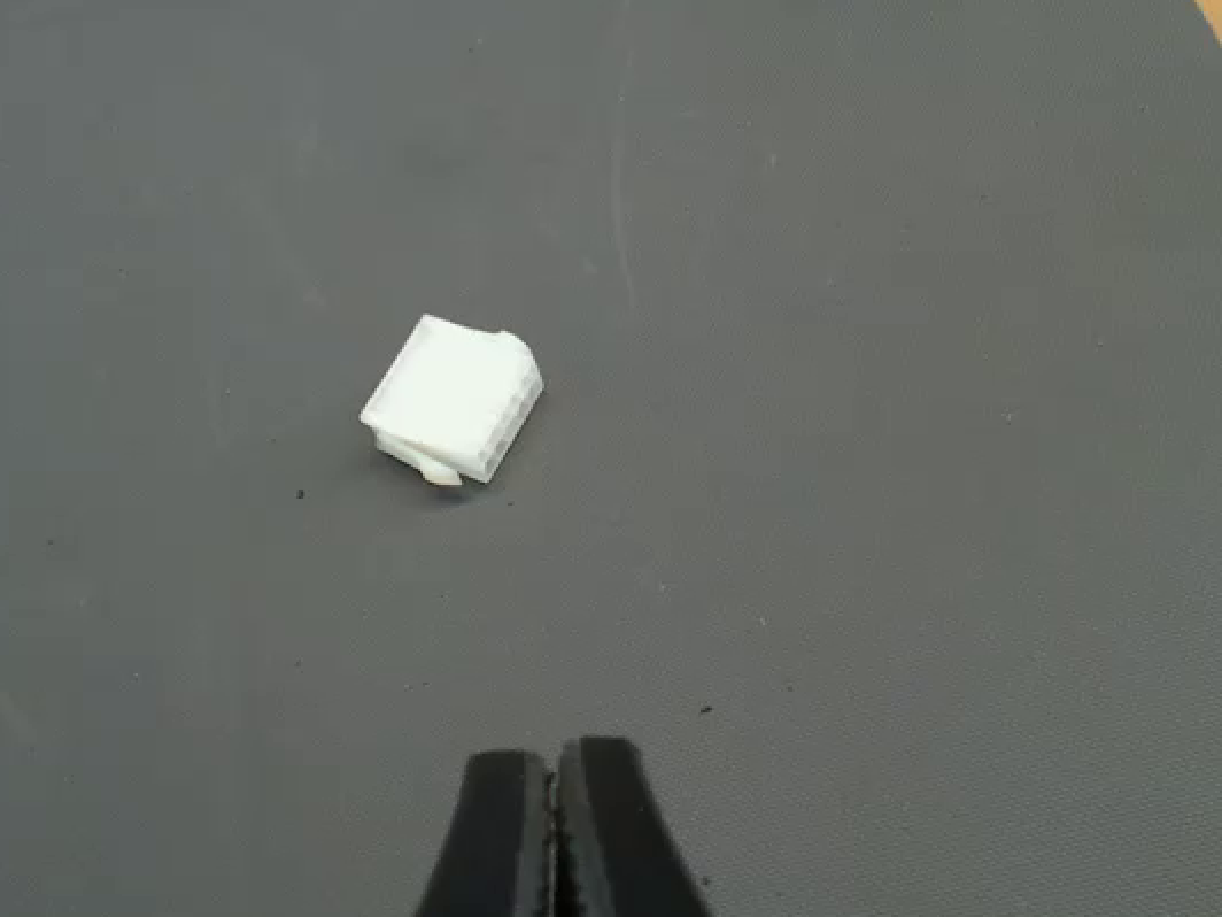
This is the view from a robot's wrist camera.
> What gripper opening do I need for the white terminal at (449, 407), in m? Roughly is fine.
Maybe 0.03 m.
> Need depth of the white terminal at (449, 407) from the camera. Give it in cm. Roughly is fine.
It's roughly 25 cm from the lens.
